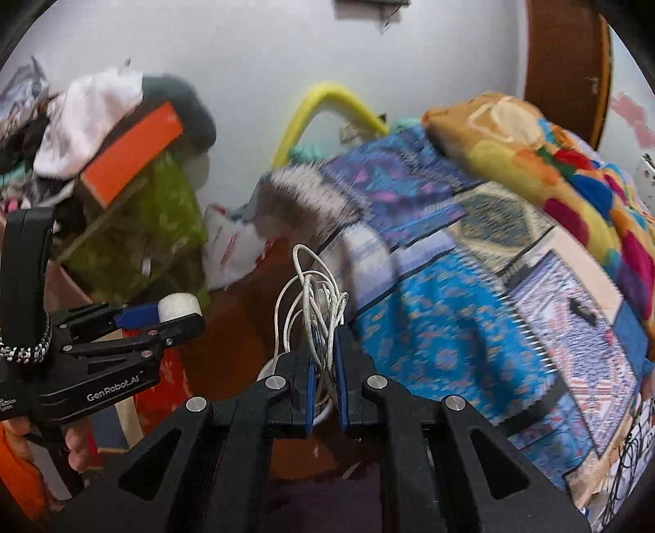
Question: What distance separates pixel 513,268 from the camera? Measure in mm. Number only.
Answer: 306

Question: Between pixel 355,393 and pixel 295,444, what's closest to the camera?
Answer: pixel 355,393

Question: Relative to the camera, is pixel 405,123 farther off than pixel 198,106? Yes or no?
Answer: Yes.

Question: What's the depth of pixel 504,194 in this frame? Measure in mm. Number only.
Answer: 415

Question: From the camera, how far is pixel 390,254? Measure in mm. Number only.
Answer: 354

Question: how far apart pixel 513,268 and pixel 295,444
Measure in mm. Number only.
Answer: 685

